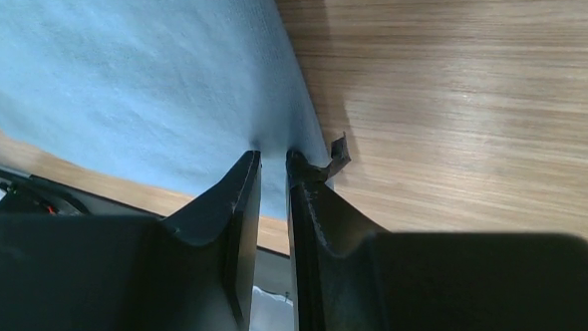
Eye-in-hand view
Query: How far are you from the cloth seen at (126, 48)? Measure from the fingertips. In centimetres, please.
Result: Roughly 6.8 cm.
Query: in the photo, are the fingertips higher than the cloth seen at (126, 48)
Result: No.
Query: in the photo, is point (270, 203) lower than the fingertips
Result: Yes.
